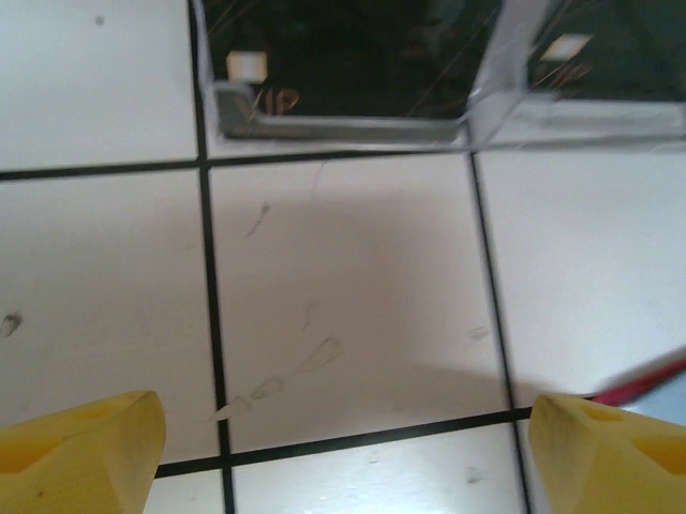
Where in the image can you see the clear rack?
(343,122)

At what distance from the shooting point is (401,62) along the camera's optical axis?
5.16 inches

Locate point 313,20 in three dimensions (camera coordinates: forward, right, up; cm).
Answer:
(11.9, -0.8, 6.7)

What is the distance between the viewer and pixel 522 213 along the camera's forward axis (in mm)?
161

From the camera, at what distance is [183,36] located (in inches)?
6.08

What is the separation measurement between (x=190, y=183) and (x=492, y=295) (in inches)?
4.53

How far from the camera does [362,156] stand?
0.513ft

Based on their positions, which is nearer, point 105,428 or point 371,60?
point 105,428

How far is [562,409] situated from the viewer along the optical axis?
8.2cm

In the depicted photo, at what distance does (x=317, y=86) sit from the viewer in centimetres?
13.5

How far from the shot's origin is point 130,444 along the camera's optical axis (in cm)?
8.1

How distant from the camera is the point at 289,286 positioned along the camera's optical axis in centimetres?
14.6

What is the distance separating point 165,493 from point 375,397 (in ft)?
0.239

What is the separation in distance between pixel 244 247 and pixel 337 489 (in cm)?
8.6

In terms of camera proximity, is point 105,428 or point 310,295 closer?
point 105,428

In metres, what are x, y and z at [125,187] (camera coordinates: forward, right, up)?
(0.144, -0.073, 0.024)

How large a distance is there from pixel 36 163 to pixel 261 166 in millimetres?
75

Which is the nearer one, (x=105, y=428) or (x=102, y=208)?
(x=105, y=428)
